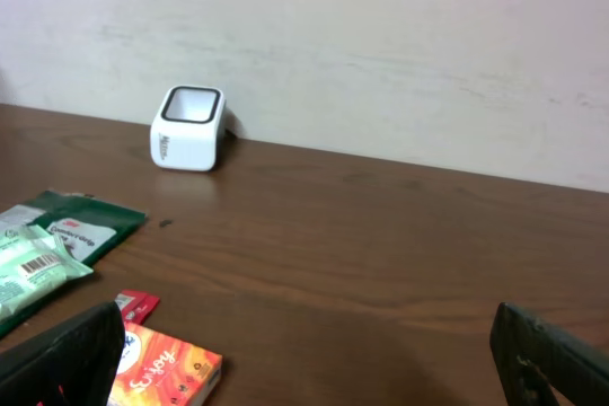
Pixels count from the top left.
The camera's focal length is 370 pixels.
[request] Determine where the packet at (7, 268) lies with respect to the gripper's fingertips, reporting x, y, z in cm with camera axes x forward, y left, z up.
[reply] (18.2, 22.6, -1.7)
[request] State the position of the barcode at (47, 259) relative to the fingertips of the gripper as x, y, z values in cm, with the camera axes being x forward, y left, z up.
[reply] (19.9, 20.6, -1.2)
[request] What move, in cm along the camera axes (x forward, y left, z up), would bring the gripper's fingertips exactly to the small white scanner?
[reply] (38.8, 15.2, 13.5)
